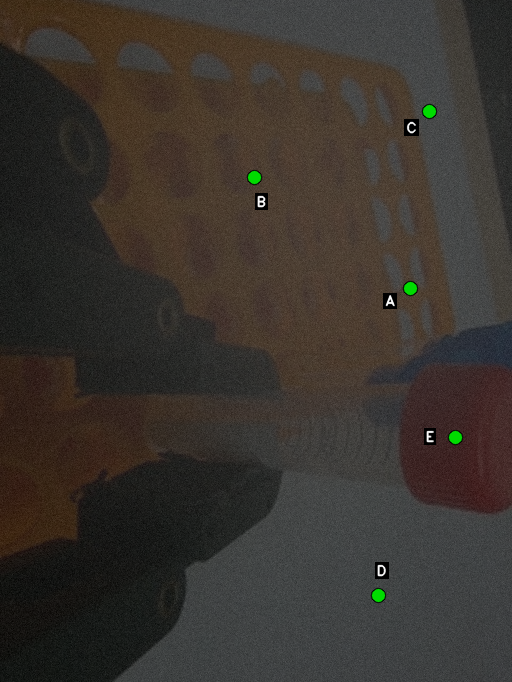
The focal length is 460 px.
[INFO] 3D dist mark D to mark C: 30.1 centimetres
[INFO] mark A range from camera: 20.2 centimetres
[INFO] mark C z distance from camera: 31.6 centimetres
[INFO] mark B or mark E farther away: mark B
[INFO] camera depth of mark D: 24.2 centimetres
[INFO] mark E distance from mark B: 11.5 centimetres
